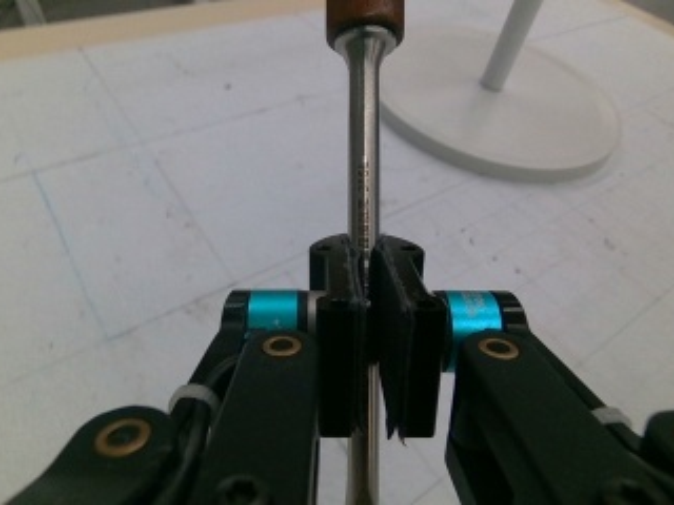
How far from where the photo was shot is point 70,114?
0.981ft

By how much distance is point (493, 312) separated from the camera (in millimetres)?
83

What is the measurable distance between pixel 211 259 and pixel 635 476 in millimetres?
214

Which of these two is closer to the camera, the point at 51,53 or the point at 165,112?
the point at 165,112

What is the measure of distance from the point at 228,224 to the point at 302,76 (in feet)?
0.57

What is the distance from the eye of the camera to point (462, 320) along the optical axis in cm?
8.2

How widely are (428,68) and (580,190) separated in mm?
157

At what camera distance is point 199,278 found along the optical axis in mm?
230

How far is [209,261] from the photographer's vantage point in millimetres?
239

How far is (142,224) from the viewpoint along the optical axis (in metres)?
0.25

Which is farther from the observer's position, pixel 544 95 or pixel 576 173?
pixel 544 95

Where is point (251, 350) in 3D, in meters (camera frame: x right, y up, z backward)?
(-0.013, -0.015, -0.069)

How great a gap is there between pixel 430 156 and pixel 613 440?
0.29 metres

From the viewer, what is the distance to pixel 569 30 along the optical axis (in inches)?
20.20

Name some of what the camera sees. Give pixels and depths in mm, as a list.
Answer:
- steel shaft [361,148]: 98 mm

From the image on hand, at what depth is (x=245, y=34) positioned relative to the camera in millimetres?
402

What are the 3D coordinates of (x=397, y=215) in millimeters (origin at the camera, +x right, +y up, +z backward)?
(36, 23, -282)

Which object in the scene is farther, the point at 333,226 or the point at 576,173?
the point at 576,173
